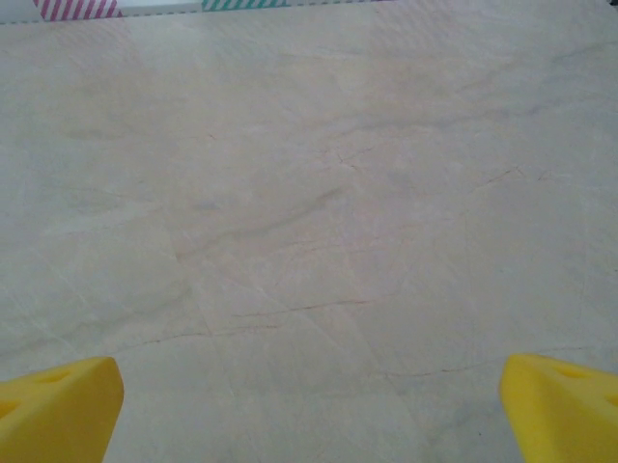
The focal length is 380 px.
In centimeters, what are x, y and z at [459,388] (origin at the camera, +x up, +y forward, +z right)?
(-6.0, 14.5, 6.0)

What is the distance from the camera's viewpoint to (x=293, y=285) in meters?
0.18

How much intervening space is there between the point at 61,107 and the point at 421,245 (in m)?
0.28

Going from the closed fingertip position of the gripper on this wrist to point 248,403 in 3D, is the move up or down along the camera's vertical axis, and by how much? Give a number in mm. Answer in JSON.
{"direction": "down", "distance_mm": 31}

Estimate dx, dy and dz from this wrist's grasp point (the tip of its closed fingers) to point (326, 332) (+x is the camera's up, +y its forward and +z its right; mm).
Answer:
(-7, 69, 8)

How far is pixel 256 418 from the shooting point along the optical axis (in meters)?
0.14

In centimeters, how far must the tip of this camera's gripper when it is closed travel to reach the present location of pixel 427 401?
7.3

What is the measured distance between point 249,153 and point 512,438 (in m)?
0.19

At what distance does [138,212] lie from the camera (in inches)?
8.31

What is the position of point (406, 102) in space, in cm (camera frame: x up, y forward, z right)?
(8.9, 25.7, 6.9)

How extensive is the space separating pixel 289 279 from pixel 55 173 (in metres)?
0.17

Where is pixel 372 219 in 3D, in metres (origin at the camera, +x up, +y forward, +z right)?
(0.007, 0.198, 0.035)

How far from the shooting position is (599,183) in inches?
7.94

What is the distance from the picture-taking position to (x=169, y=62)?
0.31 m

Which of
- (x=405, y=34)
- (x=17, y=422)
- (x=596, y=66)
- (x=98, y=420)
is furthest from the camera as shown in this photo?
(x=405, y=34)

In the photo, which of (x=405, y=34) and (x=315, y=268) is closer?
(x=315, y=268)

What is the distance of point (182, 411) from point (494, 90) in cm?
26.9

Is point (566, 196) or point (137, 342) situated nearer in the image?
point (137, 342)

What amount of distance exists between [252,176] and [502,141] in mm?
152

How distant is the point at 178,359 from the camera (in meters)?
0.16

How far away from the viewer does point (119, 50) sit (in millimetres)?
331

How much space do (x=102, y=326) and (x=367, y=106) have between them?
205 mm

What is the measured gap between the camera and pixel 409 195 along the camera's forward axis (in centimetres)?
20.7

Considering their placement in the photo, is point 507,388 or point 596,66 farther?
point 596,66

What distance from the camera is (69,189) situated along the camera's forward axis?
8.92 inches

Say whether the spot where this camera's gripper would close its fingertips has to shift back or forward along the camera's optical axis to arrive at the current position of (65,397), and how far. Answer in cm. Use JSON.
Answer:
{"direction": "back", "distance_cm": 1.9}

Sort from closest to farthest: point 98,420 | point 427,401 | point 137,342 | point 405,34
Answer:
1. point 98,420
2. point 427,401
3. point 137,342
4. point 405,34
